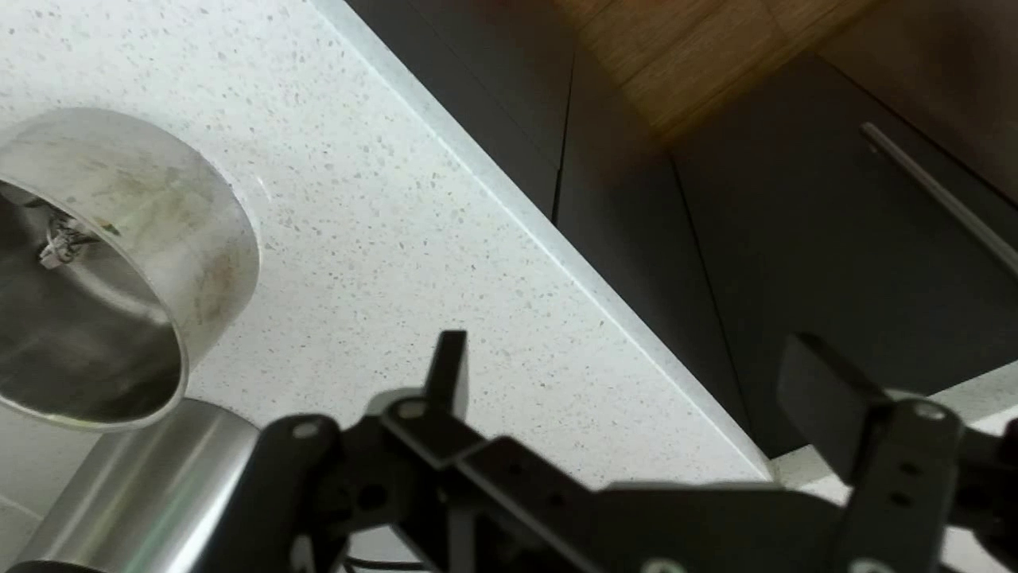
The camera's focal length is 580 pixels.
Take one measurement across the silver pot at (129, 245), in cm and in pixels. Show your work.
Physical size ≈ 17.0 cm
Opposite edges: (129, 117), (129, 428)
Size in the image = 428 - 117 = 311 px
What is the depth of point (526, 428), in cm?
44.9
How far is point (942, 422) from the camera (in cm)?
11.2
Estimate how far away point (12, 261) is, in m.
0.36
